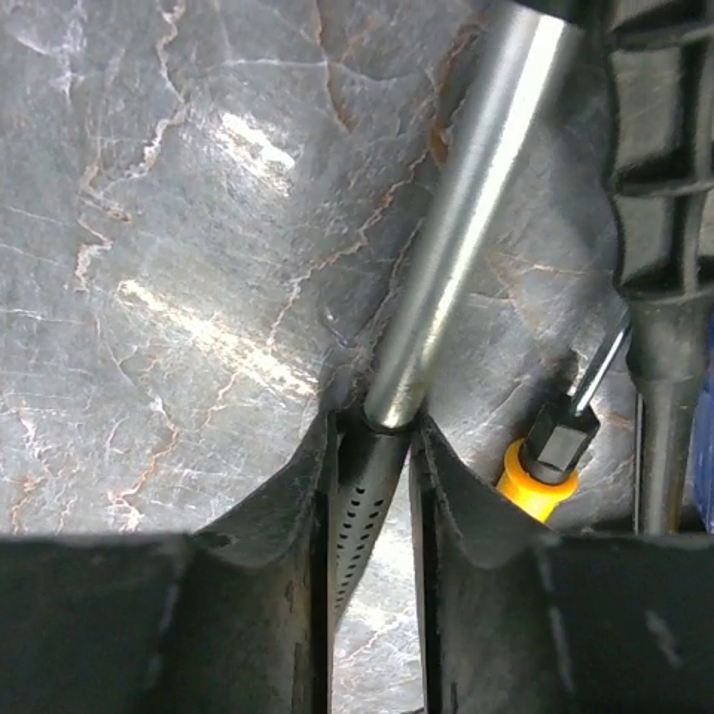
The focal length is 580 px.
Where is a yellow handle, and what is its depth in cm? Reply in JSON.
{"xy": [530, 494], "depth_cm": 14.3}
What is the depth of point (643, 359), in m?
0.105
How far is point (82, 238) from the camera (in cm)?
11.7
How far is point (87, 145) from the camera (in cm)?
10.4
